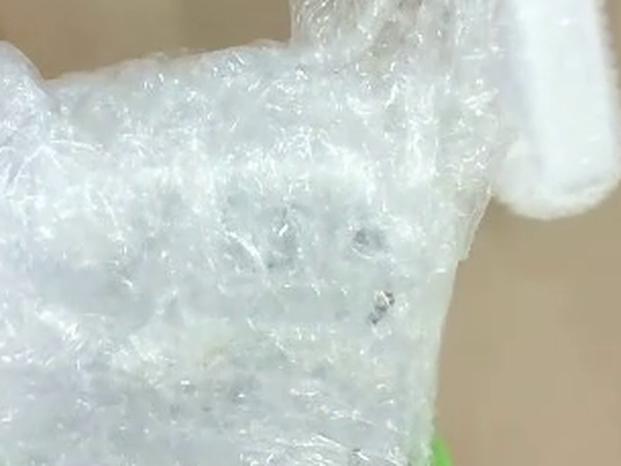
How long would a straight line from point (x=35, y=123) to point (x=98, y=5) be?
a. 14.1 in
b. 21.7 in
a. 14.1 in
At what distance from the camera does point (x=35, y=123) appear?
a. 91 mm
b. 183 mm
a. 91 mm
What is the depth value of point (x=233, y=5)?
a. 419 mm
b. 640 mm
a. 419 mm
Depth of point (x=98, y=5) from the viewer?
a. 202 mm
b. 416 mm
b. 416 mm
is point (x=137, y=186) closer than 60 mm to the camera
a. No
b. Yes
a. No
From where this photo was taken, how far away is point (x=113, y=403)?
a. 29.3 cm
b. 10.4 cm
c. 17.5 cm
b. 10.4 cm
